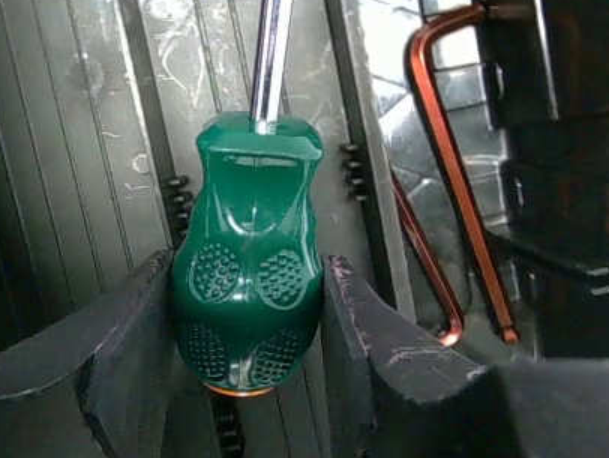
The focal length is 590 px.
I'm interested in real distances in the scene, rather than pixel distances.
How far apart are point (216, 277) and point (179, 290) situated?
0.40 inches

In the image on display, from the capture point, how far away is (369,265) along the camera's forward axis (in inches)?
6.96

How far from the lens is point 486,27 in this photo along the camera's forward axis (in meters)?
0.29

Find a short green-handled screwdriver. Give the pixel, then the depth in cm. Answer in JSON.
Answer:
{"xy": [248, 229], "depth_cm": 11.9}

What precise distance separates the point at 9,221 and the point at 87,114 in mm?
37

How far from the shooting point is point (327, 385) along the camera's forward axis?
0.13 meters

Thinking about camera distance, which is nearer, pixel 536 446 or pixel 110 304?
pixel 536 446

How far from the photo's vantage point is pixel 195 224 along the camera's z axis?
0.12m

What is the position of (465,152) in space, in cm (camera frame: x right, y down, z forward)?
(8.4, -4.0, 31.1)

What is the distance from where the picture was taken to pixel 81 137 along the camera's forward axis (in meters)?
0.16

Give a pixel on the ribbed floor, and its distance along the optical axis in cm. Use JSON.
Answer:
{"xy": [27, 89], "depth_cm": 15.2}

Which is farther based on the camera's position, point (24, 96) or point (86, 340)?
point (24, 96)

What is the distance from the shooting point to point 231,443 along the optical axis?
17.8cm

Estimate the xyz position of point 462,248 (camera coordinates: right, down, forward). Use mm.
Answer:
(83, 10, 317)

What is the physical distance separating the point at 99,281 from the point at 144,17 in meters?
0.07

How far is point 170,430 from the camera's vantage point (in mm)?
167

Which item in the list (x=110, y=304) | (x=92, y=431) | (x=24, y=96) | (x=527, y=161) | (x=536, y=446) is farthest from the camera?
(x=527, y=161)

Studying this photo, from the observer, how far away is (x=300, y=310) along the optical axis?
0.12 m

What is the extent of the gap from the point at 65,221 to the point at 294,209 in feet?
0.25

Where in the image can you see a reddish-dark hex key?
(458, 188)
